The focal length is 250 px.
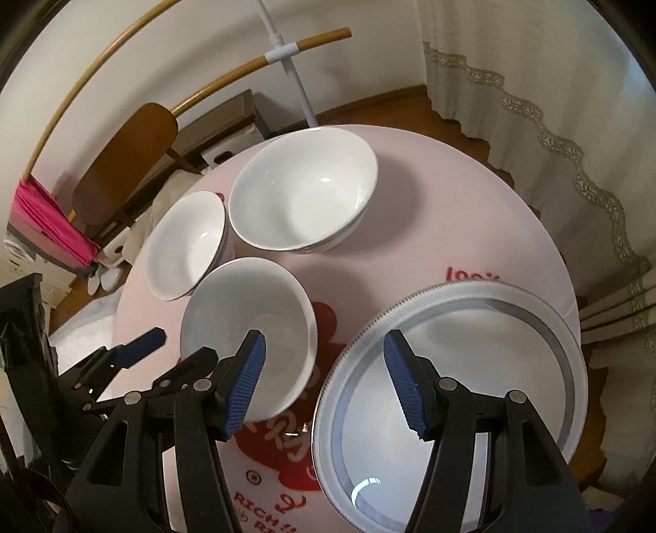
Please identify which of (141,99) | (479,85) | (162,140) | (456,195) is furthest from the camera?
(141,99)

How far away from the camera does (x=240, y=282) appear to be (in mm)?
195

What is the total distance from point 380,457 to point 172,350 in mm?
246

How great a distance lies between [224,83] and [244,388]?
3.709 ft

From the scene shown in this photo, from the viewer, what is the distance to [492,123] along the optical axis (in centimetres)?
83.3

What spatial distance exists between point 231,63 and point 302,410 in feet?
4.830

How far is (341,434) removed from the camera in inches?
5.86

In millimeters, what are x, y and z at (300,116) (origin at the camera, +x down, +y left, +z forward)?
(-987, 139, 1381)

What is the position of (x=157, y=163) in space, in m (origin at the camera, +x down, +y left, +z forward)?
(-0.595, 0.895, 1.073)

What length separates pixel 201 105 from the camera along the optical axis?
1.096 metres

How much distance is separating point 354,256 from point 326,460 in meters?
0.170

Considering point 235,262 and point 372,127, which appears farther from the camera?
point 372,127

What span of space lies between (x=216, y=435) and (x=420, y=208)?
0.236 m

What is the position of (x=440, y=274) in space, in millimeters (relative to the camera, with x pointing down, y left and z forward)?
(1, -100, 200)

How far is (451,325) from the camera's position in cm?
15.9

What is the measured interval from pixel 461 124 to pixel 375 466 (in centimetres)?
142.1

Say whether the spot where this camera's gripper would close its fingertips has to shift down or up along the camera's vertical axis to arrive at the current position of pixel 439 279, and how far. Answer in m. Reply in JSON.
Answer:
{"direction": "up", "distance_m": 0.031}

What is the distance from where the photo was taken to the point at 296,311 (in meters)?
0.181

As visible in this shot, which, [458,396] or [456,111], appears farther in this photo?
[456,111]

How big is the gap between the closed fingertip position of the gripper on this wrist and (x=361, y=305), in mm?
88

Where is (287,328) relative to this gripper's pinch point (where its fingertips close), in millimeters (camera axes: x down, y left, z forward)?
(7, 29, 68)

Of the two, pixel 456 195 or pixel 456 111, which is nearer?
pixel 456 195

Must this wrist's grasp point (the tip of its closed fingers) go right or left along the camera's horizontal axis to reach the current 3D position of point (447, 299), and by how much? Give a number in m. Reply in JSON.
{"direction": "right", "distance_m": 0.083}

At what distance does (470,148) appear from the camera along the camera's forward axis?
1002mm

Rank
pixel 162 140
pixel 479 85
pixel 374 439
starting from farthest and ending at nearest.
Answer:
pixel 479 85
pixel 162 140
pixel 374 439

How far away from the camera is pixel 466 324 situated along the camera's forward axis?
0.155 m

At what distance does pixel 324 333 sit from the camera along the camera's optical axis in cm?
21.2
